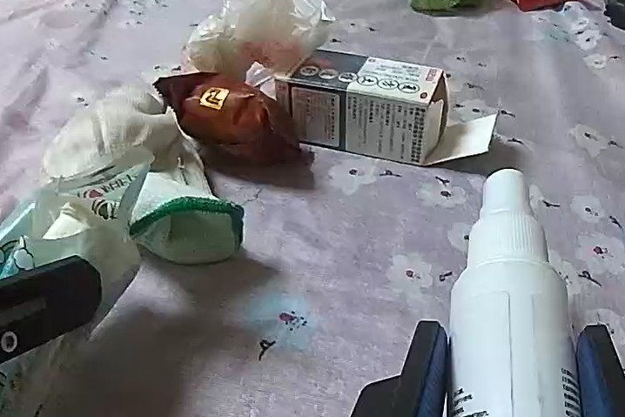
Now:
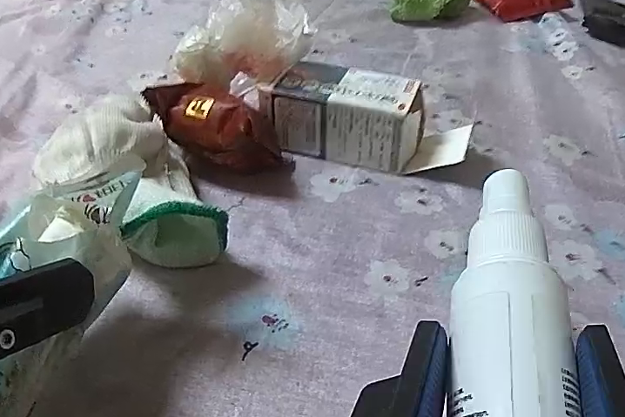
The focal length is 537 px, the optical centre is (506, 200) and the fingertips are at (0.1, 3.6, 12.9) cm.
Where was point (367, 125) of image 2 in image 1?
[388, 115]
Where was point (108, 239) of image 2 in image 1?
[116, 236]
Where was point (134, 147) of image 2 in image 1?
[146, 140]
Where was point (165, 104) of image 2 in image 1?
[179, 95]
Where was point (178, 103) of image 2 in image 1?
[191, 93]
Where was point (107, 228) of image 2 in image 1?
[115, 224]
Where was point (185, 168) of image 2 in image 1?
[200, 161]
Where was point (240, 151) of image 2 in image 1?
[257, 142]
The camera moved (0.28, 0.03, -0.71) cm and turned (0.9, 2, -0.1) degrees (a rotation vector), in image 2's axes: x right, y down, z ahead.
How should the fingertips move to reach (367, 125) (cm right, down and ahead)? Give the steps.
Same point in image 1: (388, 115)
Lens distortion: small
Corrected for the turn = (388, 115) rotated by (-0.9, -2, 0.1) degrees = (369, 123)
Disparity in x = 369 - 367 = 2 px, too small to triangulate
Estimated depth ≈ 23.8 cm
Right of the camera ≈ -6.4 cm
Down from the camera ≈ -3.4 cm
From the fingertips = (right, down, depth) - fingertips = (-6.4, -3.4, 23.8) - (0.1, 3.6, 12.9) = (-6.5, -7.0, 10.9) cm
Would the fingertips close on that exact spot? no
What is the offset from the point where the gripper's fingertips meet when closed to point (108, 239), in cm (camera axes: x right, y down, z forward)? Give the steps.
Same point in image 1: (116, 236)
Lens distortion: too large to triangulate
Estimated depth ≈ 12.6 cm
Right of the camera ≈ -11.8 cm
Down from the camera ≈ 1.2 cm
From the fingertips = (right, down, depth) - fingertips = (-11.8, 1.2, 12.6) - (0.1, 3.6, 12.9) = (-11.9, -2.4, -0.3) cm
Would the fingertips close on that exact spot? no
